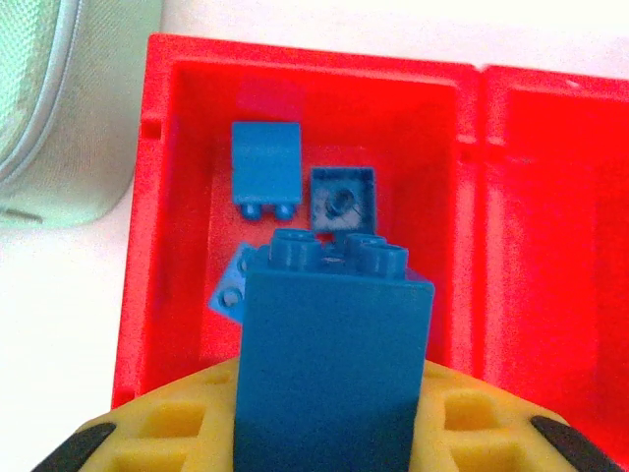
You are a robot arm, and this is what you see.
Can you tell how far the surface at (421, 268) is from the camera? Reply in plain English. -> It's roughly 6 in from the lens.
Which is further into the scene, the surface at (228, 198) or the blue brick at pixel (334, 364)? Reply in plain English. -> The surface at (228, 198) is the farther one.
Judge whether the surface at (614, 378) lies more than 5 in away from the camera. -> yes
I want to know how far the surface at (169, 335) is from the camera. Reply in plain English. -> Estimated at 6 in.
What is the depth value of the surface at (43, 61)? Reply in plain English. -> Close to 5 in.
